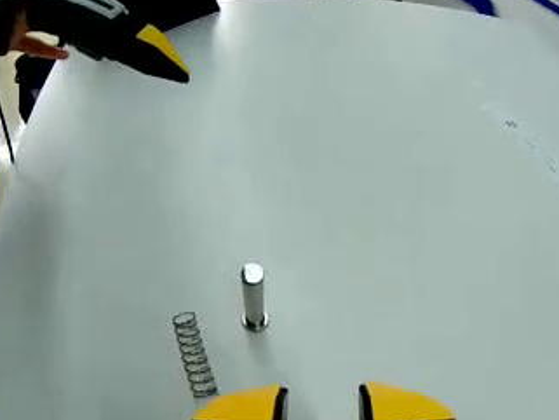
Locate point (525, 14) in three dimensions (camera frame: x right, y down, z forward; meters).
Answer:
(1.581, -1.324, 1.785)

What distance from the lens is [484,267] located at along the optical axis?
257 mm

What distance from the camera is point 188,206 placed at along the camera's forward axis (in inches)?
11.23

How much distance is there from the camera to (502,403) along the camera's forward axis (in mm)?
185

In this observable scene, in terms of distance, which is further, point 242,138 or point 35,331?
point 242,138

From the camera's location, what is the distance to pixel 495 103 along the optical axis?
439 mm

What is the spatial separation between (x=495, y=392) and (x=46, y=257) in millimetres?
339

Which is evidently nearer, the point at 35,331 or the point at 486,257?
the point at 35,331

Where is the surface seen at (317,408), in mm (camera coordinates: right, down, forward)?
(19, 114, 189)

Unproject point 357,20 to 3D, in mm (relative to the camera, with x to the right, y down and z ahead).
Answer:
(134, -347, 596)

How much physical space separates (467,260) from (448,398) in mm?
115

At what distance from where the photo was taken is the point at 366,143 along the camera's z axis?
0.349m

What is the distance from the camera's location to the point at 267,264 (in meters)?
0.255

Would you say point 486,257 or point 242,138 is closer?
point 486,257

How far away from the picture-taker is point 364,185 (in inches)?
12.19

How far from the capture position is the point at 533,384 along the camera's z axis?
0.191 meters

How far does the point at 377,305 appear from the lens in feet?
0.772

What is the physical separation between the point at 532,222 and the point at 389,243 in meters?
0.159

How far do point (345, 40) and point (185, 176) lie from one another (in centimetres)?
36.2

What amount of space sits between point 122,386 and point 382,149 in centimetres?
30.0

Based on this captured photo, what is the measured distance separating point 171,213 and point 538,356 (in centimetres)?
30.2

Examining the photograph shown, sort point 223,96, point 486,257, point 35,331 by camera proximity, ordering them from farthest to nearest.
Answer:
point 223,96, point 486,257, point 35,331

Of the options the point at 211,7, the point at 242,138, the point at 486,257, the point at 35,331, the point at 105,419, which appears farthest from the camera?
the point at 211,7
